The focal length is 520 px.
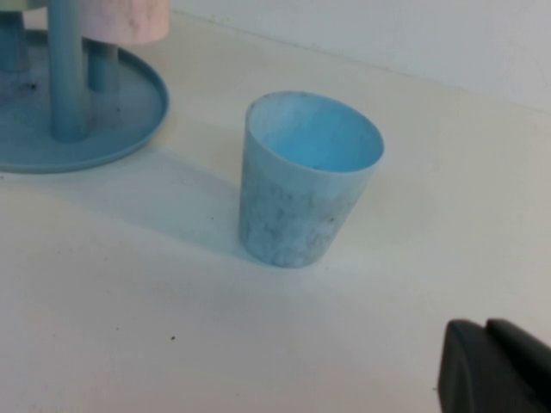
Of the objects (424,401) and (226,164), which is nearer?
(424,401)

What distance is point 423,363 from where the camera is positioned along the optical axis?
0.303 meters

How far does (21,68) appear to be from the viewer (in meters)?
0.425

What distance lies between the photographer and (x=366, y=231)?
0.377 meters

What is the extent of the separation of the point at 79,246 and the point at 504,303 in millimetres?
277

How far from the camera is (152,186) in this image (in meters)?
0.361

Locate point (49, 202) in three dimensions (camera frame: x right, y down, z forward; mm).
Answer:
(-140, -9, 328)

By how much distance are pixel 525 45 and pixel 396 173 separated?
0.252 metres

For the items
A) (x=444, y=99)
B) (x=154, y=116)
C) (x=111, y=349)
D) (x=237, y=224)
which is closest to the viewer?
(x=111, y=349)

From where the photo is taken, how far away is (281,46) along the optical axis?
1.890 feet

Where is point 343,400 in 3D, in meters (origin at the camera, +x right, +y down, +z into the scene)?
(0.036, 0.095, 0.274)

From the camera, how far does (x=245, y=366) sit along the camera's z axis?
0.275 m

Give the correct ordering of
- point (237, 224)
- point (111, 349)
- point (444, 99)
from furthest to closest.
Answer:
point (444, 99)
point (237, 224)
point (111, 349)

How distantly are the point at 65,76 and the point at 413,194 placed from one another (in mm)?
273

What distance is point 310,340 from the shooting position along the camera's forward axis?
29.6 centimetres

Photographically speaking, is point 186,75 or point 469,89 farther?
point 469,89

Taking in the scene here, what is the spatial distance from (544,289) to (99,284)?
0.991ft

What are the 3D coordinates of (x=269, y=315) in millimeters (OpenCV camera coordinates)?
(-2, 57, 302)

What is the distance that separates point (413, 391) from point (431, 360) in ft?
0.088

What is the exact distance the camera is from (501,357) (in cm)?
9.7

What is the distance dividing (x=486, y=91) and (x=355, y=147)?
35.7 centimetres

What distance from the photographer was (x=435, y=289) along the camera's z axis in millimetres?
350
